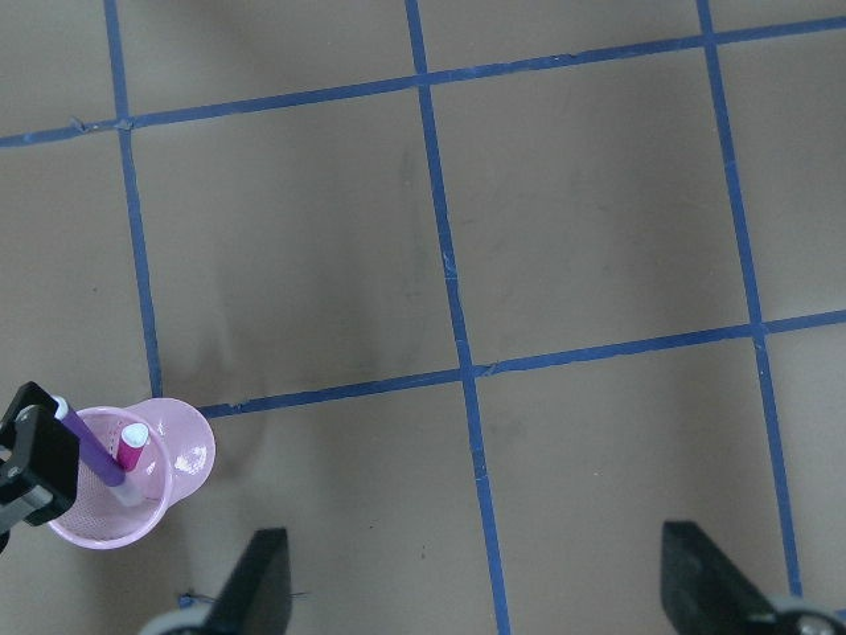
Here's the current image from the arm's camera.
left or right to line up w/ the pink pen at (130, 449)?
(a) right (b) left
(b)

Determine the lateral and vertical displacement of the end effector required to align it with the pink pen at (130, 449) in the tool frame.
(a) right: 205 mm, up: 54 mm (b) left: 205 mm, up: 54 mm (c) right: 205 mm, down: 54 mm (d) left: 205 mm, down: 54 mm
(d)

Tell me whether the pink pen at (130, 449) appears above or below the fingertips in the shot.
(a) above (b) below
(a)

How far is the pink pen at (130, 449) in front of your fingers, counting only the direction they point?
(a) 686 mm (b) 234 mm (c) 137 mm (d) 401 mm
(b)

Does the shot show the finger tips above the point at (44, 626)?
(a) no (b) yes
(b)

